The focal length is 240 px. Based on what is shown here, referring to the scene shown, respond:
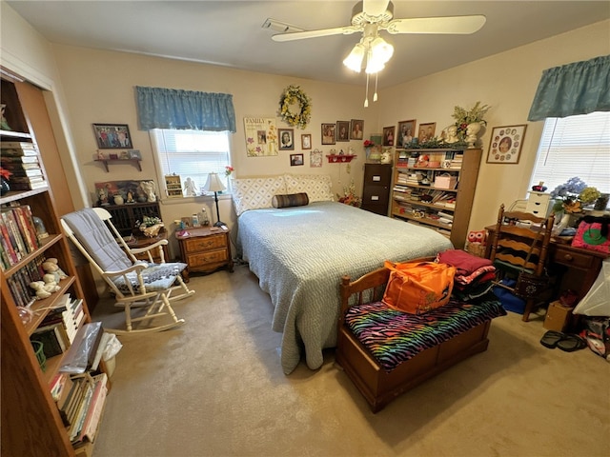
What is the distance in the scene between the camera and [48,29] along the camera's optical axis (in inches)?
79.7

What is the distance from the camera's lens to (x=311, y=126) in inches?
146

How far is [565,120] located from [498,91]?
2.27ft

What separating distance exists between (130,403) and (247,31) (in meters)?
2.93

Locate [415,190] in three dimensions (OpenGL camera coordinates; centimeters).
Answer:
(166, 57, -363)

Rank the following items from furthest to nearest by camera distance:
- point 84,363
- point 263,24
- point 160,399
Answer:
point 263,24 > point 160,399 > point 84,363

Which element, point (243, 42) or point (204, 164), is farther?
point (204, 164)

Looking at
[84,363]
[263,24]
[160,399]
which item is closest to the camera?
[84,363]

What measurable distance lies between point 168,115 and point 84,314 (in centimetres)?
226

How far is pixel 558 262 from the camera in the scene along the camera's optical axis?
2.05m

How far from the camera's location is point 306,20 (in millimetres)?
1937

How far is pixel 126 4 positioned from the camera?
5.60 ft

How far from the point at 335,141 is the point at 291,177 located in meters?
1.05

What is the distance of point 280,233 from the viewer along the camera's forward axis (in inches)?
87.2

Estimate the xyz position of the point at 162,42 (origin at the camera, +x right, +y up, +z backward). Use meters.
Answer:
(-1.36, 1.78, -2.29)

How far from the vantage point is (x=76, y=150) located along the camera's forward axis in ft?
8.32

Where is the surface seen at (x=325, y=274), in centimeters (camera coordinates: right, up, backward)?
(13, -30, -154)

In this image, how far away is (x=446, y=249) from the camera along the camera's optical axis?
204 cm

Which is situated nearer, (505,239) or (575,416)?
(575,416)

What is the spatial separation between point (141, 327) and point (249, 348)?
3.33 feet

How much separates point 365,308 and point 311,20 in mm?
2266

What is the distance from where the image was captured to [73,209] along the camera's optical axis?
8.16 ft

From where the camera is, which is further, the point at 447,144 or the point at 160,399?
the point at 447,144
